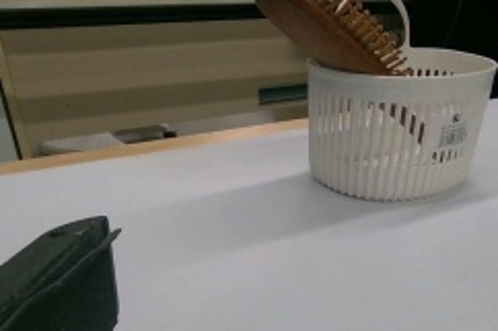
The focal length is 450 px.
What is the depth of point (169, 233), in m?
0.319
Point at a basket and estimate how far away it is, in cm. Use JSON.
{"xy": [396, 124], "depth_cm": 32.5}
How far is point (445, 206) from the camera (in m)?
0.359
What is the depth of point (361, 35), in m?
0.301
